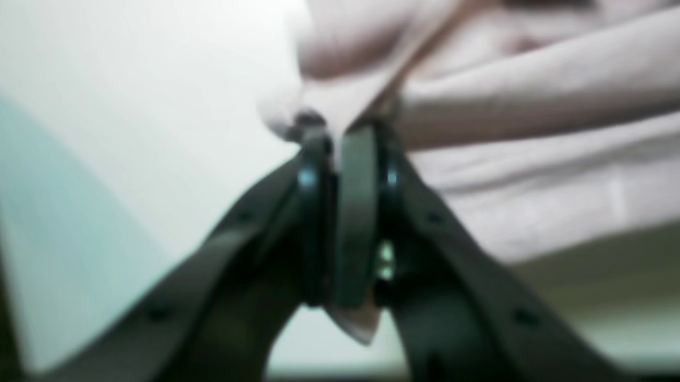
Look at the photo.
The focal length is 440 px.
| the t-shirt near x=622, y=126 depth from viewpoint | 15.3 centimeters |
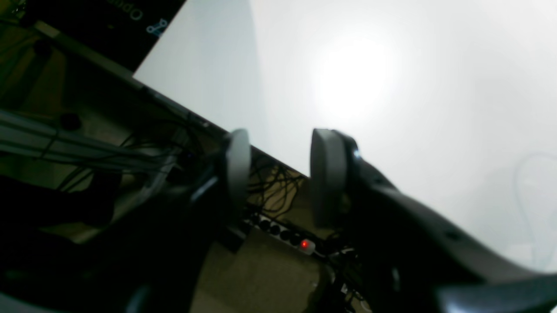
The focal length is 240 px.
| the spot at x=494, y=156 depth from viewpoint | 24.8 centimeters |
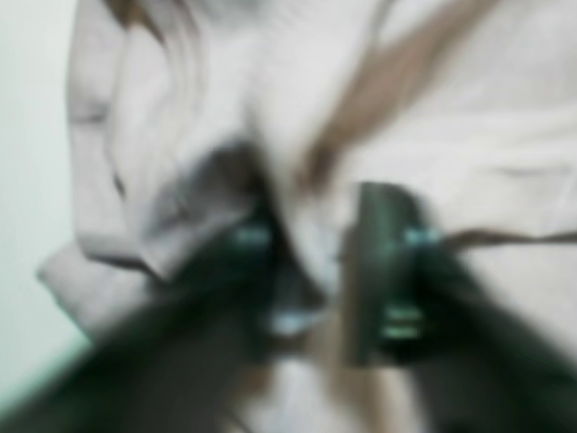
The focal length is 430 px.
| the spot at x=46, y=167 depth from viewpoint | 16.5 centimeters |
